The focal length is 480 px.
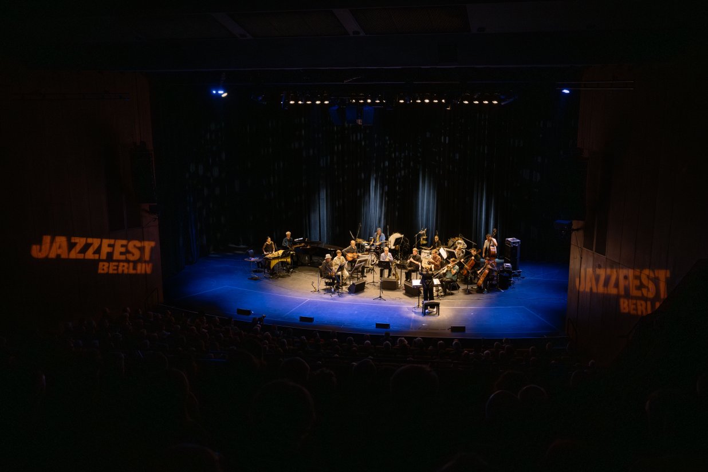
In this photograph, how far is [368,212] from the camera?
19.7 metres

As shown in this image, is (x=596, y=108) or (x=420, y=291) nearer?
(x=596, y=108)

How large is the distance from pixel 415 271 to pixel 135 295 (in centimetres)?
780

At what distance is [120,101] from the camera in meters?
11.5

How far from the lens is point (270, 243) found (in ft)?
52.2

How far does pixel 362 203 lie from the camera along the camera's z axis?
779 inches

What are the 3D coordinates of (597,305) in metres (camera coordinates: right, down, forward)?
(4.95, 1.41, 9.66)

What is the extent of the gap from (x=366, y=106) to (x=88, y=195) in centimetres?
766

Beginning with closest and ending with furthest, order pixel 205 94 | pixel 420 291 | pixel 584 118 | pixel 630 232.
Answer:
pixel 630 232 → pixel 584 118 → pixel 420 291 → pixel 205 94

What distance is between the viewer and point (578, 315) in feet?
34.9

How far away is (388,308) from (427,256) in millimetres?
2616

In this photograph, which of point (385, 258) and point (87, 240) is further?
point (385, 258)

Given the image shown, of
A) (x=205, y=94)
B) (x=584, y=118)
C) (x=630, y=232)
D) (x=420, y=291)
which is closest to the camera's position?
(x=630, y=232)

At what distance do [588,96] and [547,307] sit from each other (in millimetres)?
5339

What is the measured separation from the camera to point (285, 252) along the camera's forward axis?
15891 mm

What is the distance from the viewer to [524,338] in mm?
10078

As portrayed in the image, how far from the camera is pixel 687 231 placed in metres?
6.75

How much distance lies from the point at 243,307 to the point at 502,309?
263 inches

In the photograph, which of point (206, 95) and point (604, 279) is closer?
point (604, 279)

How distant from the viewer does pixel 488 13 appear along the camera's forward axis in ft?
19.3

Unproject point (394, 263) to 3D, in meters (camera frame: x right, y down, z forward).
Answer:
(1.25, 0.85, 14.77)

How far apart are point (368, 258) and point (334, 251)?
2.21 meters

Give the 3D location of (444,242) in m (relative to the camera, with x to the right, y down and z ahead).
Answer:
(3.61, 0.24, 19.03)
